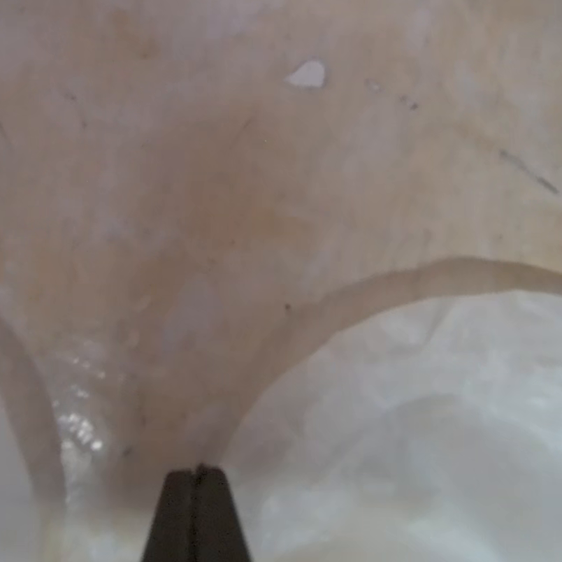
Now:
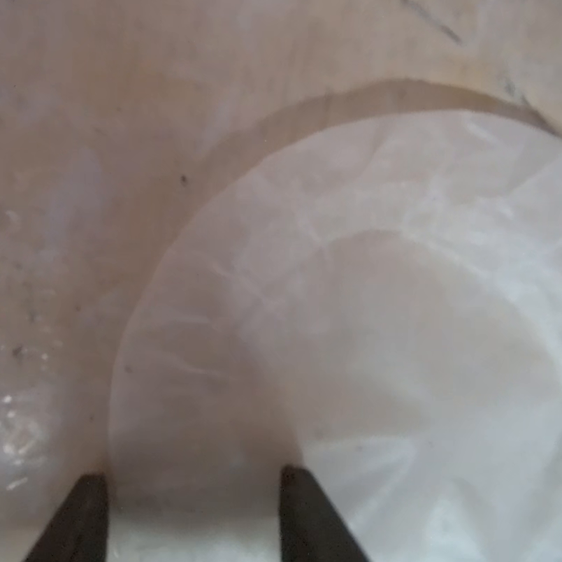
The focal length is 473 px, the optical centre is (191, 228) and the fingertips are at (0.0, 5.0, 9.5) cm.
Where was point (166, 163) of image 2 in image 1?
[271, 291]
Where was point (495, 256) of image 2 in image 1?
[558, 419]
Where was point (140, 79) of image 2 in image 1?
[253, 217]
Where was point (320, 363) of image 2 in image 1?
[387, 520]
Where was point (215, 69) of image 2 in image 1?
[322, 210]
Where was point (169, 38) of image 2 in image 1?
[281, 182]
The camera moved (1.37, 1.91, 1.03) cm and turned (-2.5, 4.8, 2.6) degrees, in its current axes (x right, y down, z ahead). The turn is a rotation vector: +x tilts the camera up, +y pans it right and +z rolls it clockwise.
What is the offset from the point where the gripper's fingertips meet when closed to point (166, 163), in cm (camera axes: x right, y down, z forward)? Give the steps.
Match in image 1: (271, 291)
Lens distortion: small
Without the rotation = (271, 291) rotated by (2.5, -4.8, -2.6) degrees = (233, 267)
Disparity in y = 267 - 163 = 104 px
Pixels from centre = 267 - 228 = 39 px
Depth = (focal length * move down - pixels from centre * move ahead) / disparity = (473 * 1.91 - 39 * 1.03) / 104 = (903.43 - 40.17) / 104 = 863.26 / 104 = 8.3 cm
Right of the camera = (x - centre x) * depth / focal length = (166 - 191) * 8.3 / 473 = -0.4 cm
Down from the camera = (y - centre y) * depth / focal length = (163 - 228) * 8.3 / 473 = -1.1 cm
From the fingertips = (right, down, depth) - fingertips = (-0.4, -1.1, 8.3) - (0.0, 5.0, 9.5) = (-0.4, -6.1, -1.2) cm
Between the fingers? no
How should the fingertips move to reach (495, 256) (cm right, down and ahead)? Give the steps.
Match in image 1: (558, 419)
Lens distortion: small, but non-square pixels can throw off triangulation
Depth by eye ~ 9.4 cm
Right of the camera = (x - centre x) * depth / focal length = (495 - 191) * 9.4 / 473 = 6.0 cm
Down from the camera = (y - centre y) * depth / focal length = (256 - 228) * 9.4 / 473 = 0.6 cm
From the fingertips = (right, down, depth) - fingertips = (6.0, 0.6, 9.4) - (0.0, 5.0, 9.5) = (6.0, -4.4, -0.1) cm
Between the fingers? no
